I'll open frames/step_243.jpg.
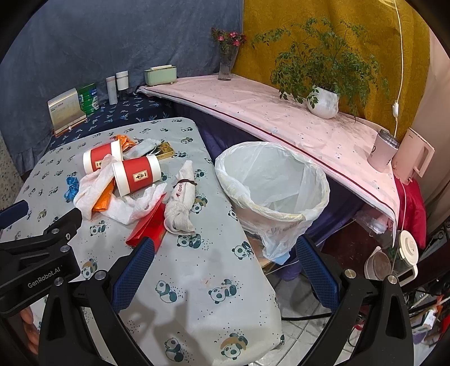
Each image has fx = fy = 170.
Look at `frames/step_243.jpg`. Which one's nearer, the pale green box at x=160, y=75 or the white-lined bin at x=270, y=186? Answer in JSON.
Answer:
{"answer": "white-lined bin"}
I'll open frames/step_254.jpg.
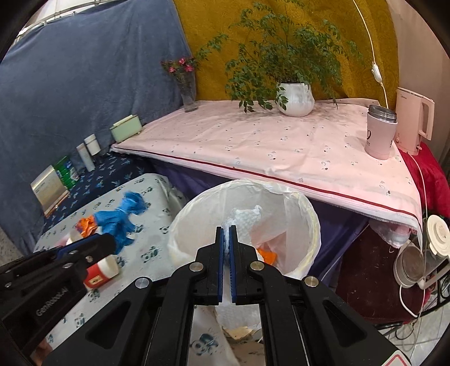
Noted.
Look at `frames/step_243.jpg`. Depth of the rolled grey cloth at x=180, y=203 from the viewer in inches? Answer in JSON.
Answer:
{"answer_in": 10.1}
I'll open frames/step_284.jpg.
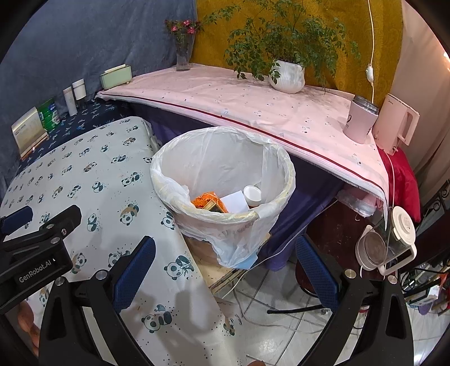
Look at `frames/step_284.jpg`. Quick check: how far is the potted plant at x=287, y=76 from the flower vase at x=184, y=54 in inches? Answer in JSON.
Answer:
{"answer_in": 29.9}
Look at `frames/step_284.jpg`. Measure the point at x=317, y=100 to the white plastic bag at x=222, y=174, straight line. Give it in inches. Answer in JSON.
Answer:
{"answer_in": 21.3}
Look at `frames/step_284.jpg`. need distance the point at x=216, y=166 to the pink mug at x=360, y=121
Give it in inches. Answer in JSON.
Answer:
{"answer_in": 16.4}
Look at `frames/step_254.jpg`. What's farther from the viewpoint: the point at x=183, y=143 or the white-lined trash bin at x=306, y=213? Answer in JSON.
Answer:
{"answer": "point at x=183, y=143"}
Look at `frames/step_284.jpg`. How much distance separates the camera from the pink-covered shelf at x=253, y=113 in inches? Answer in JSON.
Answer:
{"answer_in": 15.8}
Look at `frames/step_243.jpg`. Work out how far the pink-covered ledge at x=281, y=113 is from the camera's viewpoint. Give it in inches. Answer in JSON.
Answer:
{"answer_in": 24.0}
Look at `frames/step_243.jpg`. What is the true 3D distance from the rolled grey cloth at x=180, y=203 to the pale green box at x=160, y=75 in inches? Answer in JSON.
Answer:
{"answer_in": 37.5}
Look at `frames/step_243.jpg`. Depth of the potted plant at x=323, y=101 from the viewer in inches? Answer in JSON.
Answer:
{"answer_in": 23.6}
